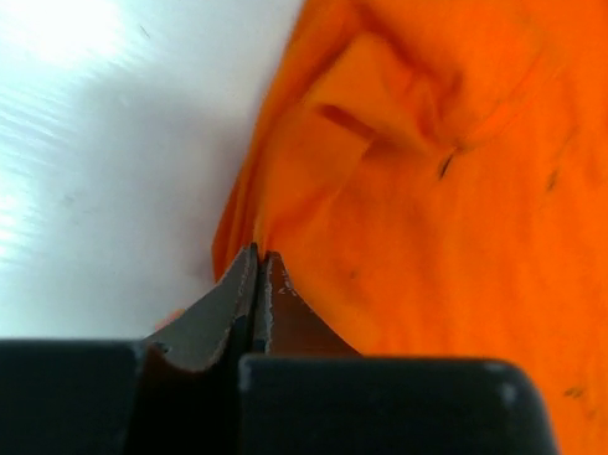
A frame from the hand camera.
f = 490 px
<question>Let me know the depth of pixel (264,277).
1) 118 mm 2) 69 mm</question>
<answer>1</answer>
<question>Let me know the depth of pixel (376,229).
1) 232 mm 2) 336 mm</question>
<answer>1</answer>
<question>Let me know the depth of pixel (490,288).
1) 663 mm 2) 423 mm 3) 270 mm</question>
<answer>3</answer>
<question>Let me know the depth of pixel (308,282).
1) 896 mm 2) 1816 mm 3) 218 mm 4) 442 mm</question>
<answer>3</answer>
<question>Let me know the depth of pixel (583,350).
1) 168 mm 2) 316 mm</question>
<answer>2</answer>
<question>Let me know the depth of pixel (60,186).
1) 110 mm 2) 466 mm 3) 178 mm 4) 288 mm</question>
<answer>3</answer>
